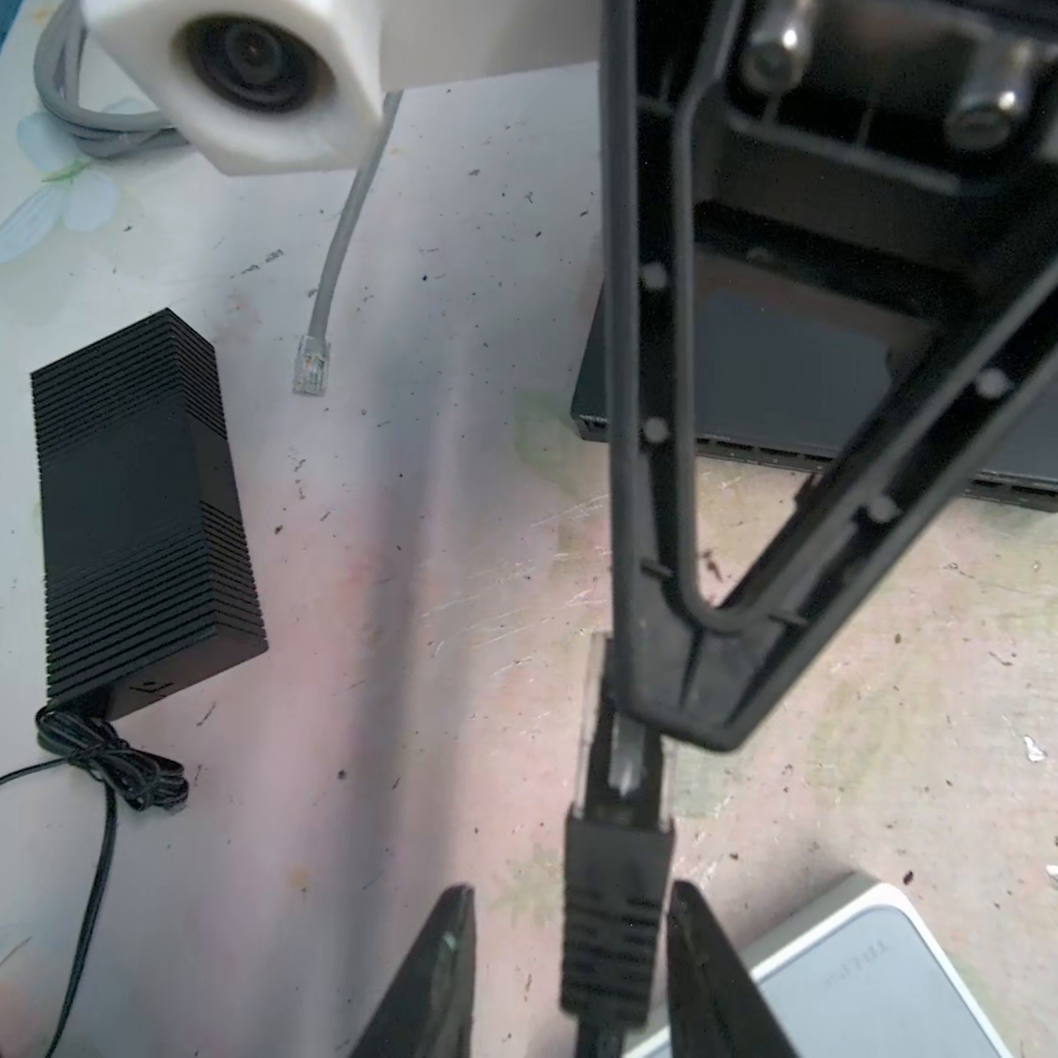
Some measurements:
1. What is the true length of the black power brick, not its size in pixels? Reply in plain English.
About 14.3 centimeters, I think.
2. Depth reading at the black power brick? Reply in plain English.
Around 23.6 centimeters.
